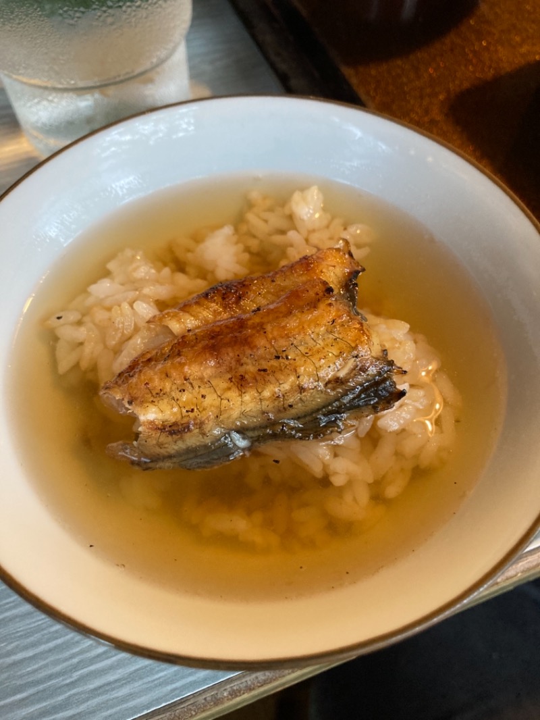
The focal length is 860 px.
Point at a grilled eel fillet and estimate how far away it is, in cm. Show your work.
Location: (254, 377)
Edge pixels: (109, 446), (370, 333)
Span in the image = √((370 - 109)² + (446 - 333)²) = 284 px
Actual span ≈ 5.2 cm
Distance from the camera = focal length × actual span / span in the image = 860 × 5.2 / 284 = 15.7 cm
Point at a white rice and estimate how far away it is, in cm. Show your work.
Location: (274, 469)
Edge pixels: (119, 253), (392, 498)
Span in the image = √((392 - 119)² + (498 - 253)²) = 367 px
Actual span ≈ 7.5 cm
Distance from the camera = focal length × actual span / span in the image = 860 × 7.5 / 367 = 17.6 cm
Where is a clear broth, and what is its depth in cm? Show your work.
Location: (155, 532)
Edge pixels: (22, 456), (494, 341)
Span in the image = √((494 - 22)² + (456 - 341)²) = 486 px
Actual span ≈ 10.0 cm
Distance from the camera = focal length × actual span / span in the image = 860 × 10.0 / 486 = 17.7 cm
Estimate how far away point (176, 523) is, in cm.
17.0
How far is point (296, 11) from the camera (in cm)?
22.9
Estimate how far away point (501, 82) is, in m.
0.22
